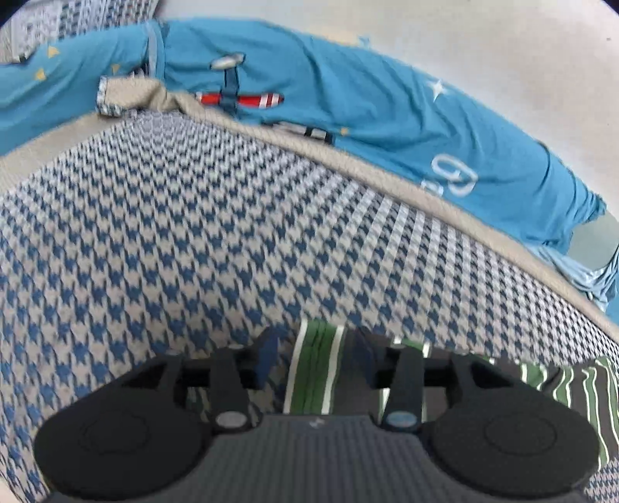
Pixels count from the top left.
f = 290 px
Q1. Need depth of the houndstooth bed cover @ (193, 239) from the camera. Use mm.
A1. Approximately 245mm.

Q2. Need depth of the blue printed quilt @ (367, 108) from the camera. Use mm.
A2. Approximately 361mm.

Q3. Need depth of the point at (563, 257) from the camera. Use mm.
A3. Approximately 351mm.

